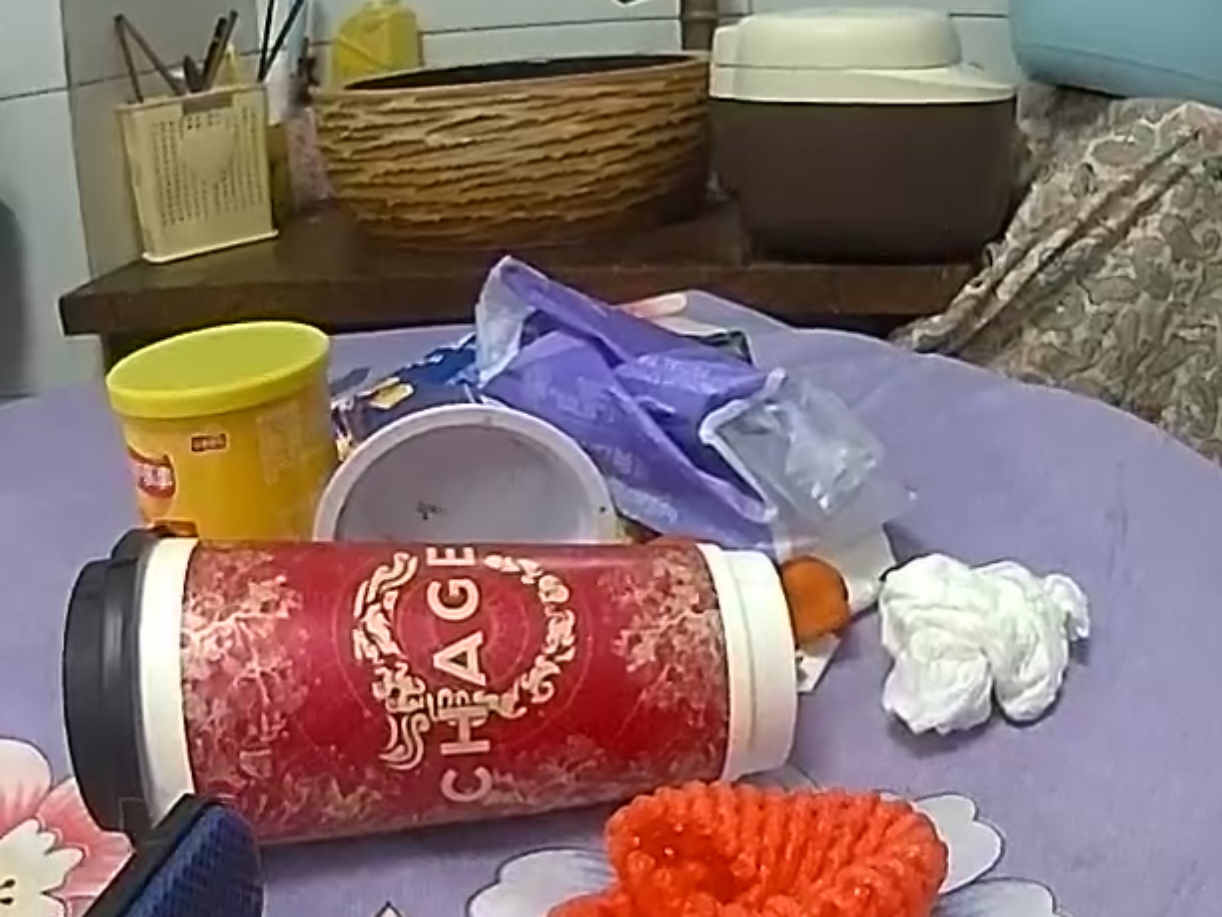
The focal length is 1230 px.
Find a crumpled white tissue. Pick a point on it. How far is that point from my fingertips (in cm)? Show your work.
Where the fingertips would meet: pixel (755, 767), depth ≈ 13.1 cm
Crumpled white tissue: pixel (985, 640), depth ≈ 34.5 cm
Forward = object depth − fingertip depth = 34.5 − 13.1 = 21.4 cm
Right of the fingertips ≈ 6.5 cm
Down from the fingertips ≈ 2.0 cm
Distance = √(forward² + right² + down²) = √(21.4² + 6.5² + 2.0²) = 22.5 cm
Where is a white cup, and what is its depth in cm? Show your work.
Location: (462, 478)
Edges: (334, 472), (600, 472)
Size in pixels = 600 − 334 = 266 px
Actual size ≈ 7.8 cm
Depth = focal length × actual size ÷ size in pixels = 1230 × 7.8 ÷ 266 = 36.1 cm
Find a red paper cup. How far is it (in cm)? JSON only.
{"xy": [432, 686], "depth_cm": 27.4}
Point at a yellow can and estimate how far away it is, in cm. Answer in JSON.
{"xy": [224, 424], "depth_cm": 31.8}
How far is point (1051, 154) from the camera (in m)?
0.96
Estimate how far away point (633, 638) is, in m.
0.29
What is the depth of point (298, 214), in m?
1.22
